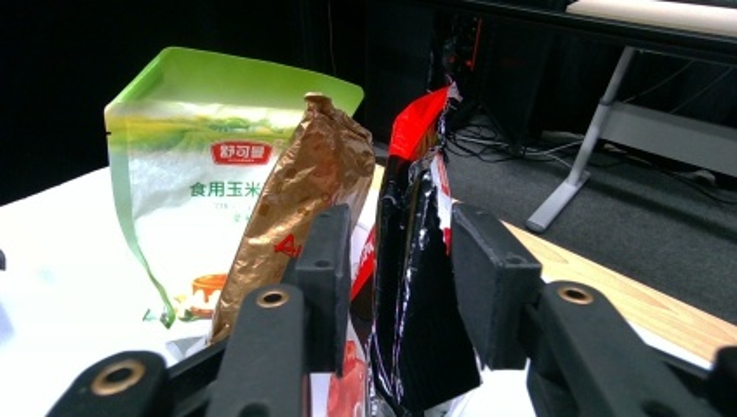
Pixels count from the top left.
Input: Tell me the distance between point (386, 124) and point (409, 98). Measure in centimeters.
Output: 17.3 centimeters.
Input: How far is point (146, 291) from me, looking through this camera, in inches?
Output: 13.3 inches.
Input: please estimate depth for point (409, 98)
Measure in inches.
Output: 61.7 inches.
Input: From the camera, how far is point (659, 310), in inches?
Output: 13.8 inches.
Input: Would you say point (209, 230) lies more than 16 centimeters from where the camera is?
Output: Yep.
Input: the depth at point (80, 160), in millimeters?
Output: 1087 millimeters.
